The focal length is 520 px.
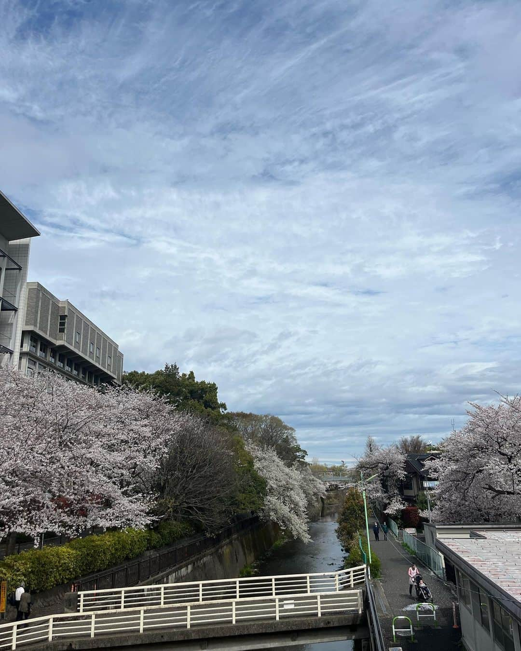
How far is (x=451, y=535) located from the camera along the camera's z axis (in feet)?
71.9

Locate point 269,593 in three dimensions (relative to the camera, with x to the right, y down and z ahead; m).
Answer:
(0.50, 15.10, 29.05)

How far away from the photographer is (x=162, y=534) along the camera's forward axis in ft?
104

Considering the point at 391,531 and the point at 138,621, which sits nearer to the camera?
the point at 138,621

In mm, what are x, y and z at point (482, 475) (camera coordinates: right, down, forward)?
(12087, 8176, 28094)

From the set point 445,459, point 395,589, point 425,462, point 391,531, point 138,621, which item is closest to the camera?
point 138,621

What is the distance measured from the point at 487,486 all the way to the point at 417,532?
2542cm

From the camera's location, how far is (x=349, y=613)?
19.0 m

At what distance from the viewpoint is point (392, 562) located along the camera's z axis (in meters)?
33.0

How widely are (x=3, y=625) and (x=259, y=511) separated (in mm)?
41465

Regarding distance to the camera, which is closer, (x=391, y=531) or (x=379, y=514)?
(x=391, y=531)

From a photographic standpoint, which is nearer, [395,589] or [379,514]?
[395,589]

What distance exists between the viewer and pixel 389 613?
20.3 meters

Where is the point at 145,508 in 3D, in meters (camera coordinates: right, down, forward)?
(-6.42, 10.25, 28.83)

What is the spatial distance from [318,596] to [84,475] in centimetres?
1277

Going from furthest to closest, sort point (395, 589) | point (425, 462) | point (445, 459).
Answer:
point (425, 462)
point (445, 459)
point (395, 589)

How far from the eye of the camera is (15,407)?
92.5 feet

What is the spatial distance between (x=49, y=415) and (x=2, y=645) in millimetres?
12646

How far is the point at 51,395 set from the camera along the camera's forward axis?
1302 inches

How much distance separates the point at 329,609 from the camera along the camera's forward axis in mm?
19922

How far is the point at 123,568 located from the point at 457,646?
1508 centimetres

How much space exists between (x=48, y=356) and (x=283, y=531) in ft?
128

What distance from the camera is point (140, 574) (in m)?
26.1
